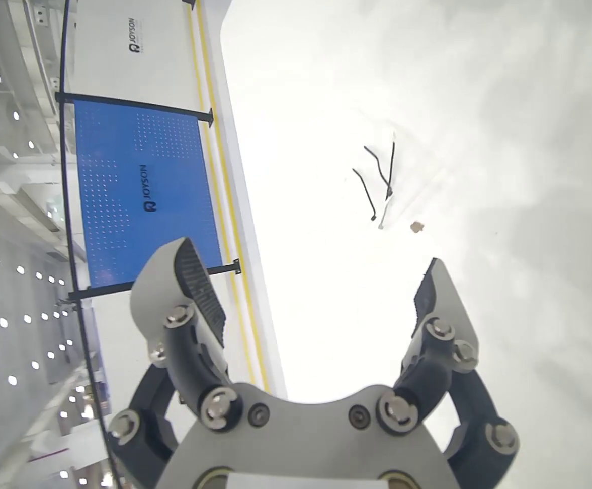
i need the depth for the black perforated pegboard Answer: Black perforated pegboard not found
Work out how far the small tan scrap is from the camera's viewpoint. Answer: ~239 mm
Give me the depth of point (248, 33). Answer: ~462 mm
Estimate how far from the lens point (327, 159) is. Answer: ~326 mm
